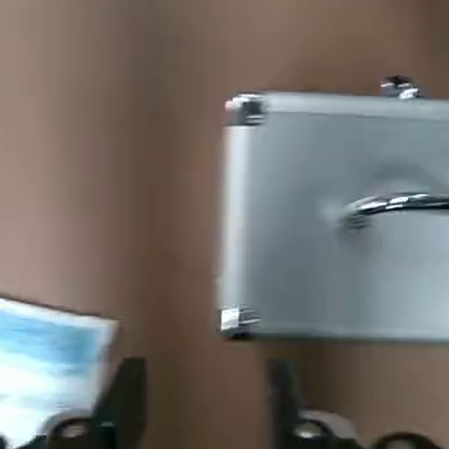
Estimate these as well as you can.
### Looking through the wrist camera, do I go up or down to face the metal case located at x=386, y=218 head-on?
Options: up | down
up

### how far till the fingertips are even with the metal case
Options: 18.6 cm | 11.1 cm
18.6 cm

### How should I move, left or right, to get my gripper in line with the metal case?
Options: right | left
right

